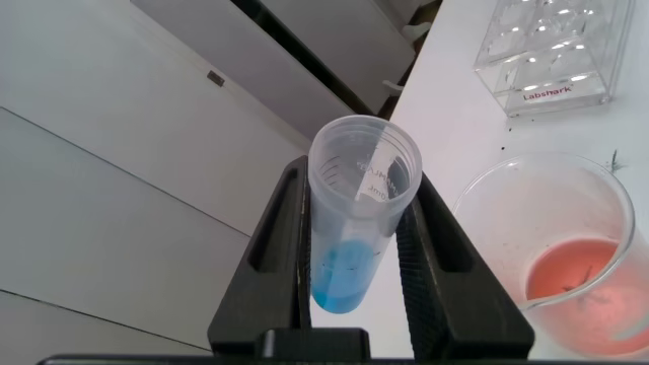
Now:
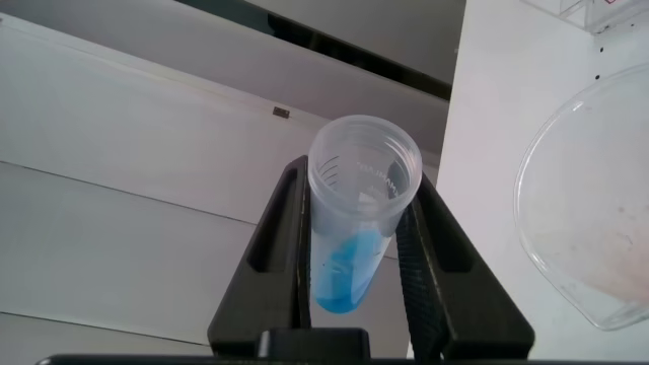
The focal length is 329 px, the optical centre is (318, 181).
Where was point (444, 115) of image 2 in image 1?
hidden
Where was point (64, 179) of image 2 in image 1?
out of view
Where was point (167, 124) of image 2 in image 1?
[76, 40]
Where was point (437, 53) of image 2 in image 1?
[367, 75]
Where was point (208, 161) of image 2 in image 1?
[114, 99]
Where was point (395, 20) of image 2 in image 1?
[342, 32]
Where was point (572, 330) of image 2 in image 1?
hidden
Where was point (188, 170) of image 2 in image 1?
[85, 101]
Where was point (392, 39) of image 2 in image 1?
[334, 47]
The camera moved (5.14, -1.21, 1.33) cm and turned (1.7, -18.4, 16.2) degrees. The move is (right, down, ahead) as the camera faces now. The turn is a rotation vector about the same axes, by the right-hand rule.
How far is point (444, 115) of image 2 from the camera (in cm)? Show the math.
In image 1: hidden, so can't triangulate
Estimated depth ≈ 118.4 cm
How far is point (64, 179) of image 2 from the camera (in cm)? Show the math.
In image 1: out of view, so can't triangulate
Estimated depth ≈ 98.8 cm
